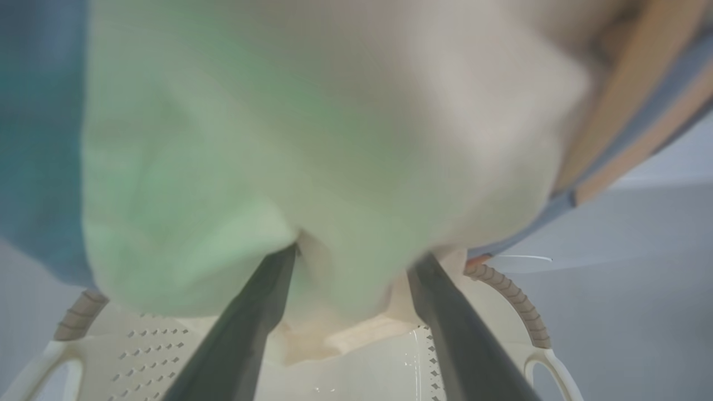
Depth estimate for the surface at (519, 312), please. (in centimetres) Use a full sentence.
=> The z-distance from the camera to the surface at (519, 312) is 20.1cm.
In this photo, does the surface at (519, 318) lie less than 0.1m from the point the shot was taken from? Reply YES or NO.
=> NO.
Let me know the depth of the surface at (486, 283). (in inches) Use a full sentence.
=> The camera sees the surface at (486, 283) at a depth of 8.0in.
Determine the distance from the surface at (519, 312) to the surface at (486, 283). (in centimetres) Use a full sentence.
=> The surface at (519, 312) and the surface at (486, 283) are 3.3cm apart.
